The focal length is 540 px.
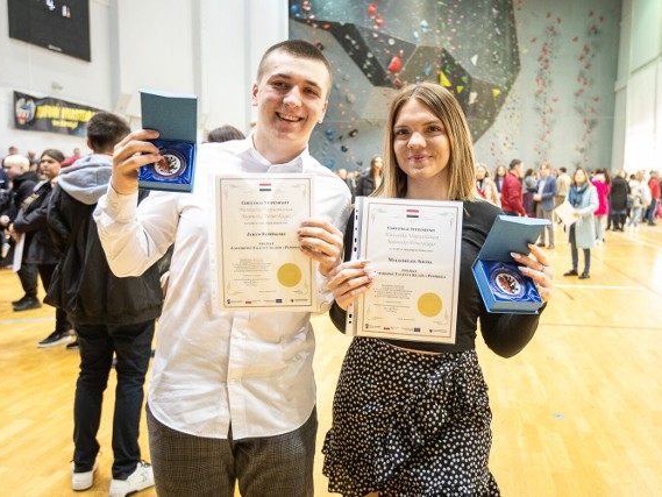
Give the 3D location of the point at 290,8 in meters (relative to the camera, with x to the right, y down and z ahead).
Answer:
(-1.43, -8.41, 18.87)

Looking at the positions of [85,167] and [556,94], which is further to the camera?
[556,94]

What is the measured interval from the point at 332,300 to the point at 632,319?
209 inches

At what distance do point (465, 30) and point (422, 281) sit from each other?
1902cm

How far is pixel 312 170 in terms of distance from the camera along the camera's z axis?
150 centimetres

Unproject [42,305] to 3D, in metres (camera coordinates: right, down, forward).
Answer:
(-3.32, 0.66, 6.24)

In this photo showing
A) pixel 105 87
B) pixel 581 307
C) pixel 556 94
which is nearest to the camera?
pixel 581 307

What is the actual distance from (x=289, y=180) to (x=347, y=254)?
1.11 feet

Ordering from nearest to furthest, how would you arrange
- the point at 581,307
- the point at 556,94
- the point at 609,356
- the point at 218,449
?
the point at 218,449, the point at 609,356, the point at 581,307, the point at 556,94

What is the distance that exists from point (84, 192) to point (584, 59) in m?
21.1

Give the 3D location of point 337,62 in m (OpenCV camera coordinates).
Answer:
(0.24, -6.27, 18.08)

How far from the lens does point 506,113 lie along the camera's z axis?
1900cm

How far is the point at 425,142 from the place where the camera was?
1541 millimetres

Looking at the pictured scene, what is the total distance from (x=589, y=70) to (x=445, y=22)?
604 centimetres

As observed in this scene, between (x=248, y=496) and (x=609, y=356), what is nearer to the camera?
(x=248, y=496)

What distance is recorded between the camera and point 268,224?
1320 millimetres

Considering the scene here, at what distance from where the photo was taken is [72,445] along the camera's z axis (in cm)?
307

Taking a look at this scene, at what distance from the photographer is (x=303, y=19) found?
61.1 feet

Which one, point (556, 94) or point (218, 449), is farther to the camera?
point (556, 94)

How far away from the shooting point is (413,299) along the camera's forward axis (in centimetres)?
141

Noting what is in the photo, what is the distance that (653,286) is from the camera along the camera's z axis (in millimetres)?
7240

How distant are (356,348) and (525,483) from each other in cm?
169

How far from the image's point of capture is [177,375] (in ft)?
4.65
